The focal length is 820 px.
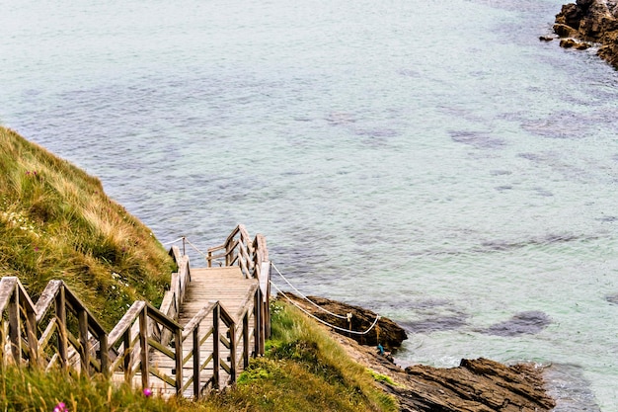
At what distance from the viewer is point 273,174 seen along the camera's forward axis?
158ft

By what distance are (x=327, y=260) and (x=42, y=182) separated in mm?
19364

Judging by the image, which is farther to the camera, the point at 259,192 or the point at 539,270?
the point at 259,192

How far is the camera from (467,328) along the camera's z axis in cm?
2962

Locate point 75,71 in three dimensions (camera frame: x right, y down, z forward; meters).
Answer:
(-19.74, -11.35, 69.31)

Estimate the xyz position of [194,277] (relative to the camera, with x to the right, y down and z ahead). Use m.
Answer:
(-2.80, 1.75, 20.14)

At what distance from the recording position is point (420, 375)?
22.6 m

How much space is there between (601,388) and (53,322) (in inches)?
833

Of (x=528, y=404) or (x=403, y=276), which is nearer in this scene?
(x=528, y=404)

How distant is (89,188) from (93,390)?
16556mm

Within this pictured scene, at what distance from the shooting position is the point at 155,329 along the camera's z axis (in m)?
15.4

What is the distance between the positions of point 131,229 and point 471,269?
19.1 metres

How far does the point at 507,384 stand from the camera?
2367 centimetres

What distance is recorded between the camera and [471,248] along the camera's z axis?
3784cm

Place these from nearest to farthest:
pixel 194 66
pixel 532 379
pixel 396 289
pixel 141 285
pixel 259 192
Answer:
1. pixel 141 285
2. pixel 532 379
3. pixel 396 289
4. pixel 259 192
5. pixel 194 66

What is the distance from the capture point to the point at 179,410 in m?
6.75

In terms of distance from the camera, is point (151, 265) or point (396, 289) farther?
point (396, 289)

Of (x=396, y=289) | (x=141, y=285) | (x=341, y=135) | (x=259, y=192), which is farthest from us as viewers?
(x=341, y=135)

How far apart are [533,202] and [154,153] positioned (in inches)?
917

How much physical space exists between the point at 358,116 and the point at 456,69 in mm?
14680

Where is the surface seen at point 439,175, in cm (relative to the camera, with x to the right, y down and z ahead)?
(763, -179, 4784)

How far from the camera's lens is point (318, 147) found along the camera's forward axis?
5225cm

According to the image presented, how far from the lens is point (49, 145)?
2013 inches
